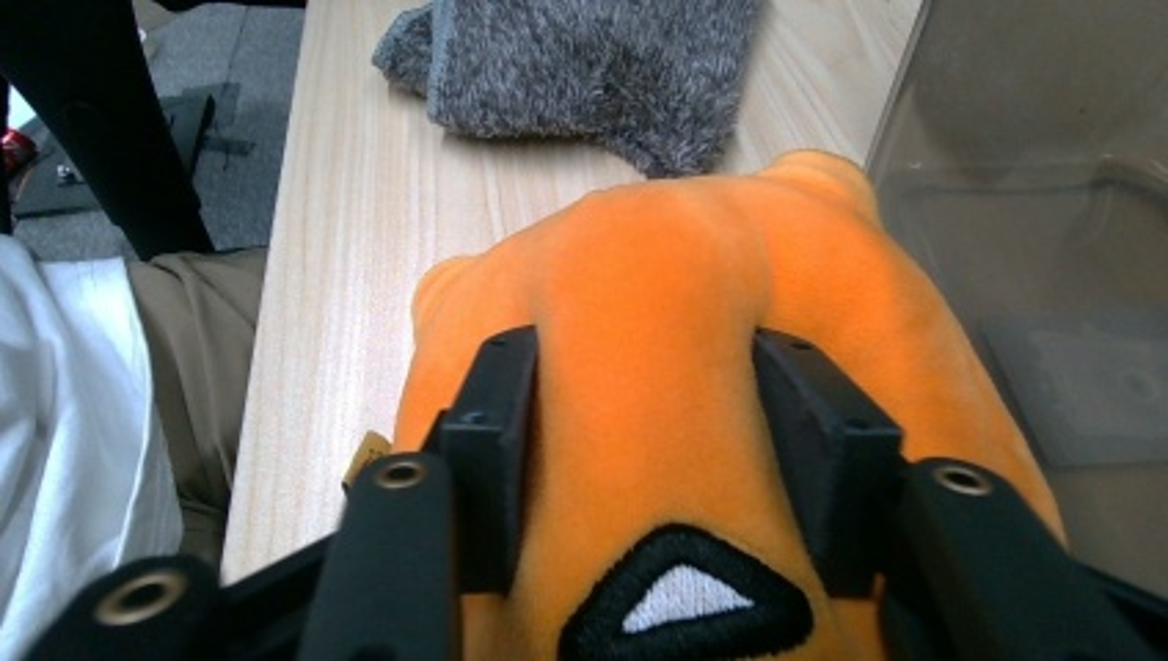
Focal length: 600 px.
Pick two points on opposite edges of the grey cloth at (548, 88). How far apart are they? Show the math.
Real size ≈ 13.6 cm
Endpoints: (409, 88), (739, 88)
Apparent size = 739 − 409 = 330 px
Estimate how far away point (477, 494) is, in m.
0.070
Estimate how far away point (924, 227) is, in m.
0.217
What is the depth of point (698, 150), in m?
0.215
